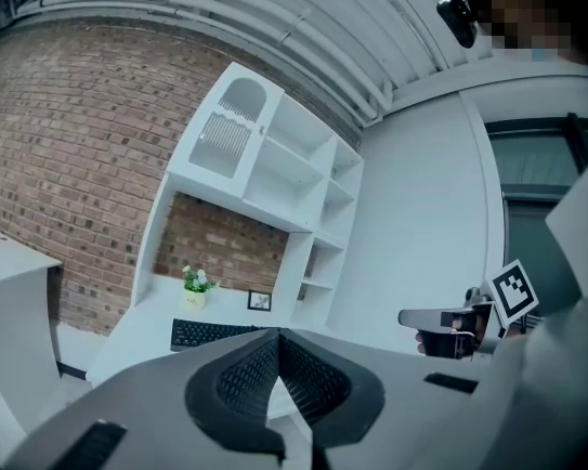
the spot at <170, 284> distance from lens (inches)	25.0
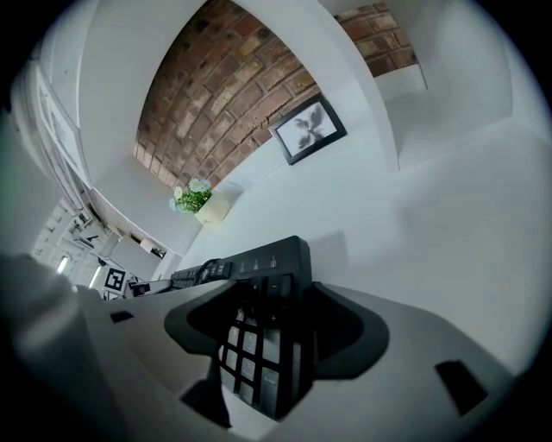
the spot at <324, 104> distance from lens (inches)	8.9
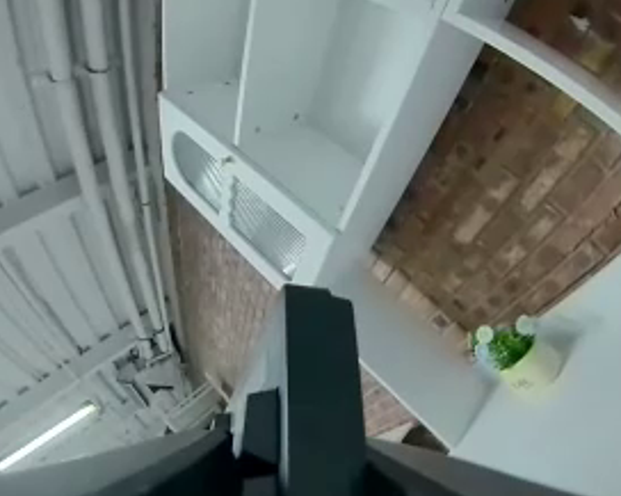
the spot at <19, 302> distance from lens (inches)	75.7
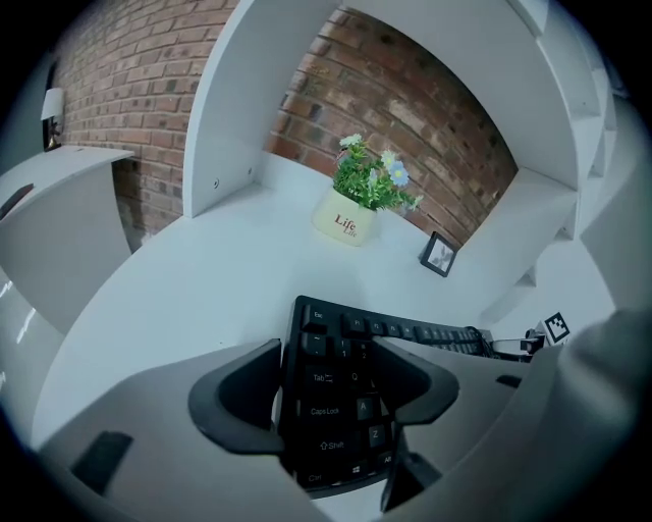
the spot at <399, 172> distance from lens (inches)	7.3
